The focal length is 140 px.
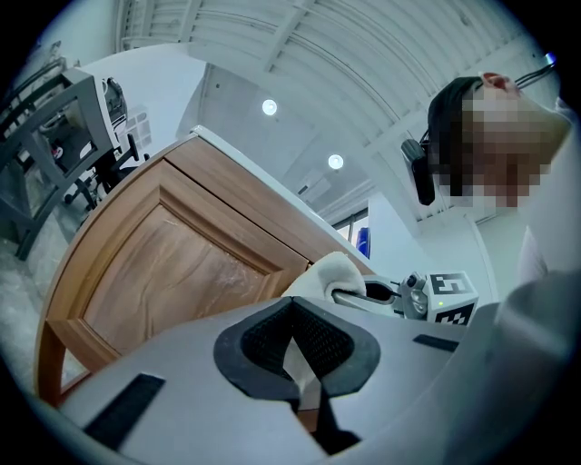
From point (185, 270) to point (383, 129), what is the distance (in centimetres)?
259.4

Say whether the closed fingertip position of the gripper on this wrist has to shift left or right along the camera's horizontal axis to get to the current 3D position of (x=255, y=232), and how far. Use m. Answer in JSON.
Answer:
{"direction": "left", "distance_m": 0.058}

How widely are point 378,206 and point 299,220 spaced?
4.559 metres

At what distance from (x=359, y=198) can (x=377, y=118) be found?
3472mm

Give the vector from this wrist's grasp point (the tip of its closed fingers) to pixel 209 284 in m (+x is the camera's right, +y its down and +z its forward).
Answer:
(-0.106, 0.011, 0.035)

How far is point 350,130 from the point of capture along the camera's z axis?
68.39 inches

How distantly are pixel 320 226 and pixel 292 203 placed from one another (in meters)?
0.069

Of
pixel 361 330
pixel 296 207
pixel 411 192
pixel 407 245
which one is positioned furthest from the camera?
pixel 407 245

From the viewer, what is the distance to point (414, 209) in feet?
7.449

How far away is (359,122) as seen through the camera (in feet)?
5.304

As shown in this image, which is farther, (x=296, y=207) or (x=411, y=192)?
(x=411, y=192)

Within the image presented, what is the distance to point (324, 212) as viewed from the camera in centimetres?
606.0

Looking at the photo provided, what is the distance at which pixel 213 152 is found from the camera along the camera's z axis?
0.649 ft

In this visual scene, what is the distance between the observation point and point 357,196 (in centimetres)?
465.5

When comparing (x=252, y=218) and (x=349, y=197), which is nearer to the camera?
(x=252, y=218)

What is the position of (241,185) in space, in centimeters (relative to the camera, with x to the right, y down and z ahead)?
(-7.9, -7.2, 20.5)

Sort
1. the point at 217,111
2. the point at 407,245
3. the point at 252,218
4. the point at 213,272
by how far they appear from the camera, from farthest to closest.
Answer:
the point at 217,111 → the point at 407,245 → the point at 252,218 → the point at 213,272

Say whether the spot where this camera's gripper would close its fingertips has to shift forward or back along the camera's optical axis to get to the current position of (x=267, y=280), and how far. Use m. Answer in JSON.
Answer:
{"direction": "forward", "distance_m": 0.070}

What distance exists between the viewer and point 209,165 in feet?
0.609

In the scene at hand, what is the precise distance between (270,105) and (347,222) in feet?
16.025

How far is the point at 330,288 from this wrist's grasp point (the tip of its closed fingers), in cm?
7.0

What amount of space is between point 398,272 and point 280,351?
127.27 inches

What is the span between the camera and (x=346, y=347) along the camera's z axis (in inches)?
2.21

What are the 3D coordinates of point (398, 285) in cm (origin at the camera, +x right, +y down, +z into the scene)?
(17.6, 9.0, 18.4)

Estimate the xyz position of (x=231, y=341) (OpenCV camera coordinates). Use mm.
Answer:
(-29, 53, 53)

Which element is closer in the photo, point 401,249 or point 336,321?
point 336,321

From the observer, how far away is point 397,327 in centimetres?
5.7
